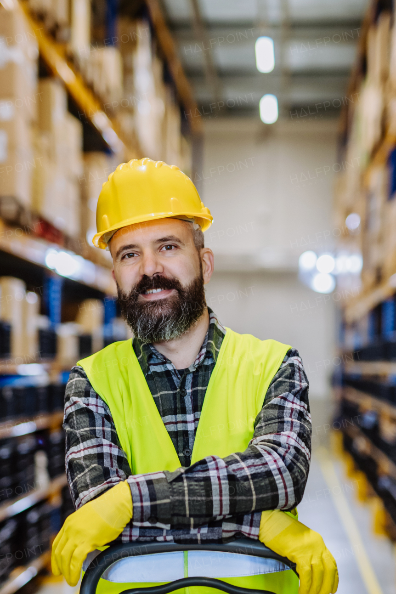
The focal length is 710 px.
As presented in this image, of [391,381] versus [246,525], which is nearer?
[246,525]

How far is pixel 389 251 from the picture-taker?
731 centimetres

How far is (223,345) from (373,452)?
709 cm

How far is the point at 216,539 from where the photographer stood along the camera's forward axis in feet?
5.73

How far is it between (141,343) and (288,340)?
1388cm

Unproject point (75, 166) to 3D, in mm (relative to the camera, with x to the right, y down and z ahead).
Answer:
(-1084, -1146, 6360)

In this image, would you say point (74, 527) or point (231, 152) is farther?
point (231, 152)

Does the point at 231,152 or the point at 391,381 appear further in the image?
the point at 231,152

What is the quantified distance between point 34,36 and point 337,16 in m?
7.98

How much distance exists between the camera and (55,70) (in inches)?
230

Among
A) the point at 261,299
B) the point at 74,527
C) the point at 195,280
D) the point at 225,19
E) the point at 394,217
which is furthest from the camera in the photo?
the point at 261,299

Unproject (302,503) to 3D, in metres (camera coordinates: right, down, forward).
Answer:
(1.32, 2.61, 8.88)

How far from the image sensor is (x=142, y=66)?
9.06m

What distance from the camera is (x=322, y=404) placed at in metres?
15.4

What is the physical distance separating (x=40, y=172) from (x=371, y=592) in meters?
4.16

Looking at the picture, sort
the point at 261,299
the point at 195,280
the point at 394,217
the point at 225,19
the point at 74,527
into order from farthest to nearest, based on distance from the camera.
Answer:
the point at 261,299 → the point at 225,19 → the point at 394,217 → the point at 195,280 → the point at 74,527

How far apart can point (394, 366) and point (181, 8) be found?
772 cm

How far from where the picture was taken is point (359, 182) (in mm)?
10707

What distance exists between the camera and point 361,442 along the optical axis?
1006 centimetres

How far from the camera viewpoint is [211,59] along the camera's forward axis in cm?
1362

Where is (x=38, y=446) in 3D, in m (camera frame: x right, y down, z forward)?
(-1.28, 1.20, 5.62)

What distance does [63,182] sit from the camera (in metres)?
5.90

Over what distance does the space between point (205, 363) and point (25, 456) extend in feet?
11.4
